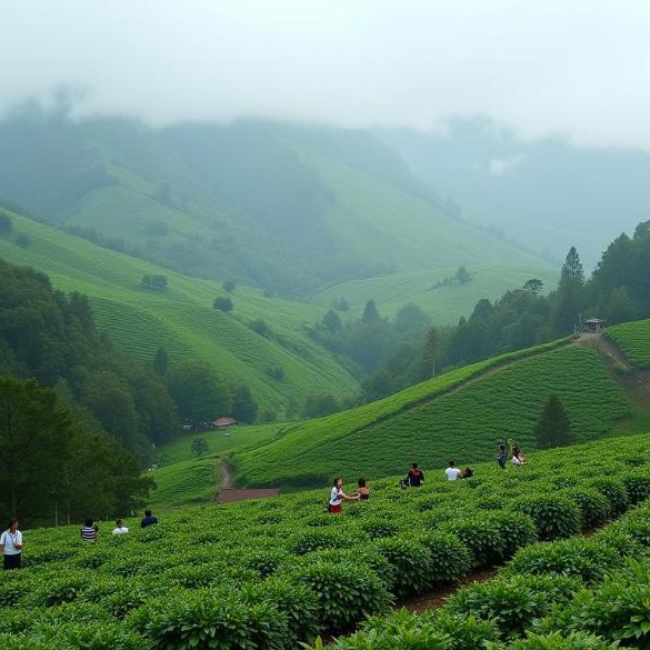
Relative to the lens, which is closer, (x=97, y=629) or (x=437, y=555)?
(x=97, y=629)

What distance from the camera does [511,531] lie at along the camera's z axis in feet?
64.6

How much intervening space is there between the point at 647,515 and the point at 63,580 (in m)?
15.1

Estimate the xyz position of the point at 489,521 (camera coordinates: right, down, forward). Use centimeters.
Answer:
(463, 551, 1966)

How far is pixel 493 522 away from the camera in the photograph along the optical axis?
19.8m

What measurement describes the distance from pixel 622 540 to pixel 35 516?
58924mm

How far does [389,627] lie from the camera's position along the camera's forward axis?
10.6 meters

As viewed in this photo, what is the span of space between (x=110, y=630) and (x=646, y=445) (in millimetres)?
31690

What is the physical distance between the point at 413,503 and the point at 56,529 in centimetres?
2694

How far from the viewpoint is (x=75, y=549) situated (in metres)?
29.3

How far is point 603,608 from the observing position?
10.3 m

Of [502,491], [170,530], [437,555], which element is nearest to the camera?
[437,555]

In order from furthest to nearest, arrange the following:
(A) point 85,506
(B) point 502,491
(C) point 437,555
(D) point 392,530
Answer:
(A) point 85,506, (B) point 502,491, (D) point 392,530, (C) point 437,555

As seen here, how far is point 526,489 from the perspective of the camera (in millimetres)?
25891

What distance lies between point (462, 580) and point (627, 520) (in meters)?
4.54

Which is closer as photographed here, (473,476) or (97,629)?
(97,629)

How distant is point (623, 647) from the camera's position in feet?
31.7

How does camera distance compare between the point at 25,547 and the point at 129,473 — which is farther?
the point at 129,473

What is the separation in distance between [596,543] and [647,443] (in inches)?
972

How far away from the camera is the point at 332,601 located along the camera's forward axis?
48.7ft

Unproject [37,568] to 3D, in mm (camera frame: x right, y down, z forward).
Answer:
(-10016, 8494, 25728)

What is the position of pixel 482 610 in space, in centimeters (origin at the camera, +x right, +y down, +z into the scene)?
(265, 476, 1181)

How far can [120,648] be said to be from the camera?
1220cm
